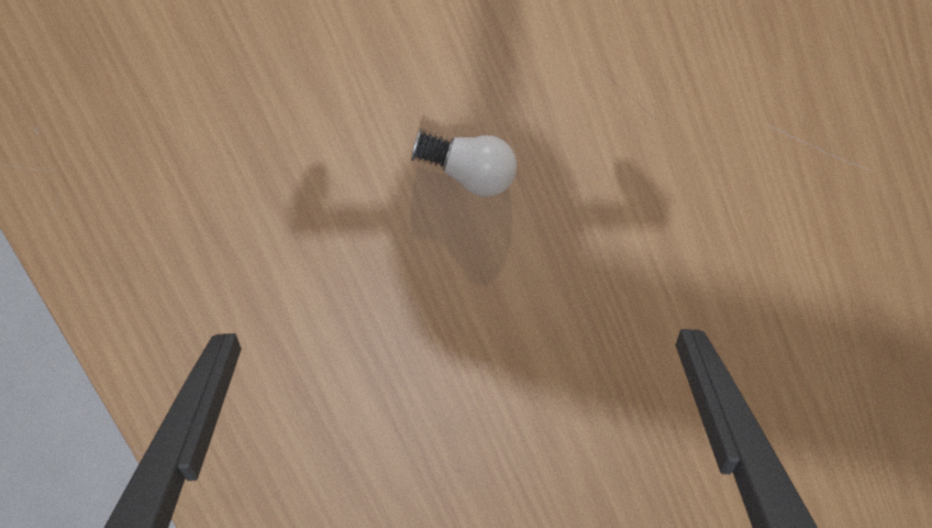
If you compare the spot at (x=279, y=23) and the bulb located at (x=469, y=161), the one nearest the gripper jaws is the bulb located at (x=469, y=161).
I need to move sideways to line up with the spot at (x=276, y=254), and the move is 0.066m to the left.
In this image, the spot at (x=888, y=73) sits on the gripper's right.
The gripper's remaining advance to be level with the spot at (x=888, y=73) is 0.113m.
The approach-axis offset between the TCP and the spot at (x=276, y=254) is 0.076m.
